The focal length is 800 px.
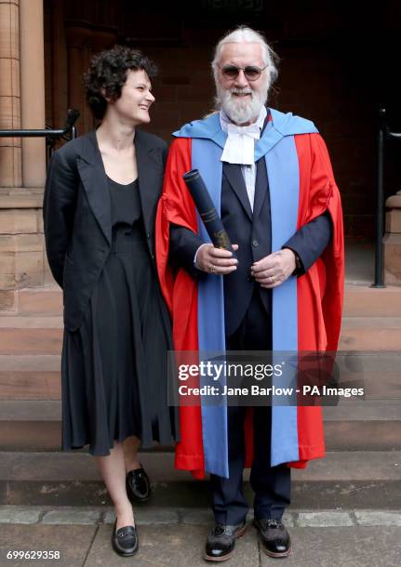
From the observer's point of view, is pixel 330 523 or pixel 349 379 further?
pixel 349 379

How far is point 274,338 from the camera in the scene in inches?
121

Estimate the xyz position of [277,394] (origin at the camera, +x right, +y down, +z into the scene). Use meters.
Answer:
(0.30, 0.44, 3.15)

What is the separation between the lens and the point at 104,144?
3.13 meters

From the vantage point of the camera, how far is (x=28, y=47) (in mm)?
5507

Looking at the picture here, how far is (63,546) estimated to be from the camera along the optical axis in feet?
10.8

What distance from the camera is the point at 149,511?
3.62 m

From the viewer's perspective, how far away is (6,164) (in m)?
5.49

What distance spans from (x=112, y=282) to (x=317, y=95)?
6222 millimetres

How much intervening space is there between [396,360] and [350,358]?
295mm

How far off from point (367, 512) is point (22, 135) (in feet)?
10.3

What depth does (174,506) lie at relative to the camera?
12.0 ft

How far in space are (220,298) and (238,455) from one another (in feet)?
2.16

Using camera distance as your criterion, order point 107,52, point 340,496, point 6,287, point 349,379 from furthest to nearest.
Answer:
1. point 6,287
2. point 349,379
3. point 340,496
4. point 107,52

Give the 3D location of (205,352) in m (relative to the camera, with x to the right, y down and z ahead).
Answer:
(0.02, 0.27, 3.15)

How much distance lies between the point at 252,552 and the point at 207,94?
21.2 feet

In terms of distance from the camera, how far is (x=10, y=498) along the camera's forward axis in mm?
3726

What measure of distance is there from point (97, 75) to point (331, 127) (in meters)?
6.11

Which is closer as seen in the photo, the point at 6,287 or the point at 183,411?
the point at 183,411

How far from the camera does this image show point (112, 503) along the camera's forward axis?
367 cm

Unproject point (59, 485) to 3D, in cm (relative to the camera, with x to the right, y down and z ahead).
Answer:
(-66, 94, 373)

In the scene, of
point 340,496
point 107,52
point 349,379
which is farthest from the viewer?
point 349,379

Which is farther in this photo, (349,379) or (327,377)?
(349,379)
